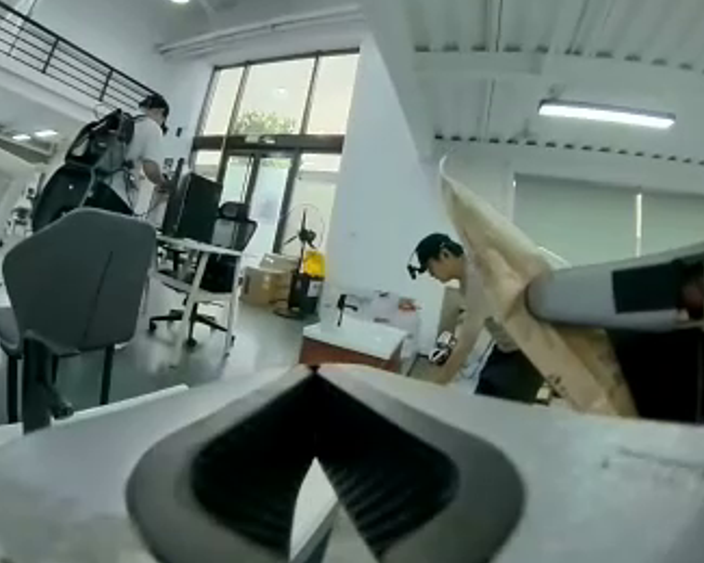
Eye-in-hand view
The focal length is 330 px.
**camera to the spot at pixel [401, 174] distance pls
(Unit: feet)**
13.7 feet

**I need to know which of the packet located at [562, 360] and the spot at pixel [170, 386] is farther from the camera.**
the spot at pixel [170, 386]

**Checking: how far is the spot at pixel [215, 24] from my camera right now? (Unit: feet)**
14.6 feet

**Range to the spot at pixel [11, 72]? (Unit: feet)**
8.5 feet

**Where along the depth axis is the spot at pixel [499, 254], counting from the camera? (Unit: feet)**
0.6 feet

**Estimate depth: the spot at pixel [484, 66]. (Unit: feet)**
6.8 feet

